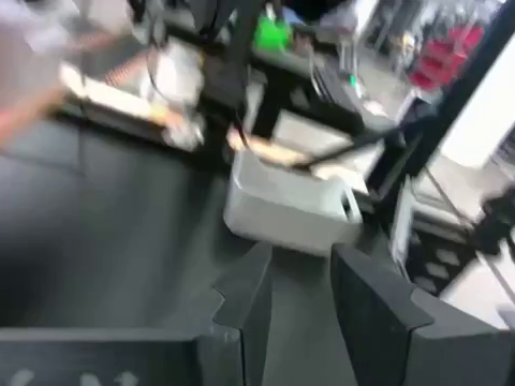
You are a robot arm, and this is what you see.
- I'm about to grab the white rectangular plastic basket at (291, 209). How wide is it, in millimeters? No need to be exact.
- 190 millimeters
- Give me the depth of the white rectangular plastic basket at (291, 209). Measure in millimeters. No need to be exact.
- It's roughly 477 millimeters from the lens.
